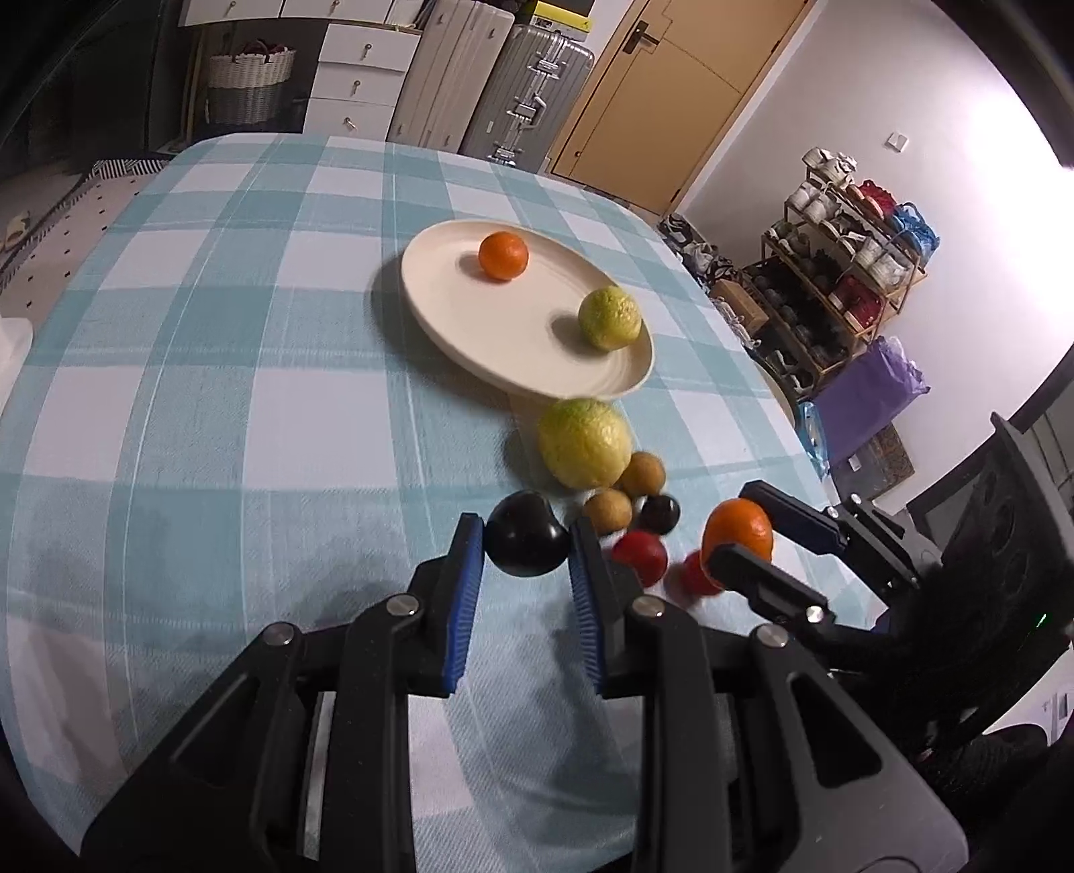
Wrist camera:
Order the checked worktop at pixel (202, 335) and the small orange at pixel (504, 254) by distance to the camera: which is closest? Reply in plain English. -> Measured from the camera, the closer of the checked worktop at pixel (202, 335) and the small orange at pixel (504, 254) is the checked worktop.
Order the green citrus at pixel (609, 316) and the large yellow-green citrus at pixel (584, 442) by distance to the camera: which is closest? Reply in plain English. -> Measured from the camera, the closer of the green citrus at pixel (609, 316) and the large yellow-green citrus at pixel (584, 442) is the large yellow-green citrus.
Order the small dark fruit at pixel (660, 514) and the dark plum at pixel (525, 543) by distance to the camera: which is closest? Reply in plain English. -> Measured from the camera, the closer of the small dark fruit at pixel (660, 514) and the dark plum at pixel (525, 543) is the dark plum.
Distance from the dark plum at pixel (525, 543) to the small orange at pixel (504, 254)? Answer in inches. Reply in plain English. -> The Euclidean distance from the small orange at pixel (504, 254) to the dark plum at pixel (525, 543) measures 11.4 in.
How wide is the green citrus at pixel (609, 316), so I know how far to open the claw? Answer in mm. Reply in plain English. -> From the image, the width of the green citrus at pixel (609, 316) is estimated at 53 mm.
